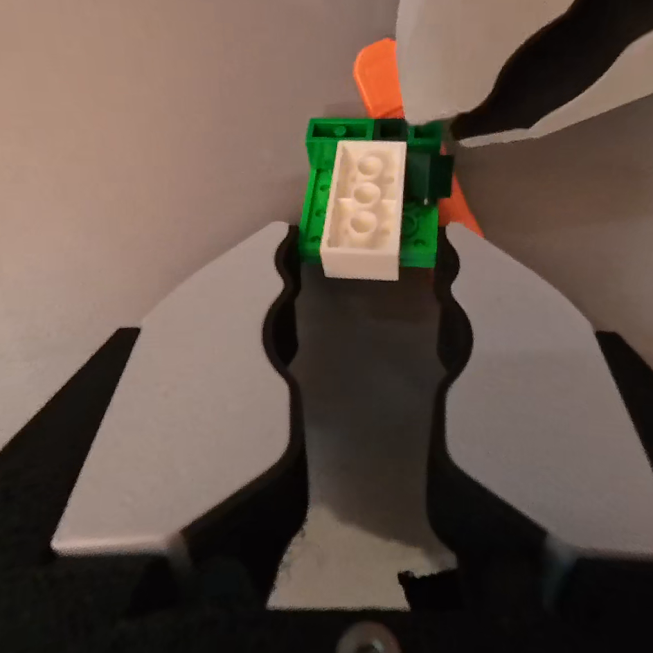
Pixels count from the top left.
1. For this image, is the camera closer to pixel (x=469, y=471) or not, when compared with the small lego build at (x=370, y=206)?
Yes
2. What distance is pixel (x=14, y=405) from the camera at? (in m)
Approx. 0.156 m
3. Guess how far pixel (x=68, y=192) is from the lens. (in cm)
Approx. 14.1 cm
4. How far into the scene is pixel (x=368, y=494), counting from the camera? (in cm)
Approx. 17.8 cm
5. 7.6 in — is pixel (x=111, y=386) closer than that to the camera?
Yes
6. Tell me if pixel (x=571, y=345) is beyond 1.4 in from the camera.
Yes
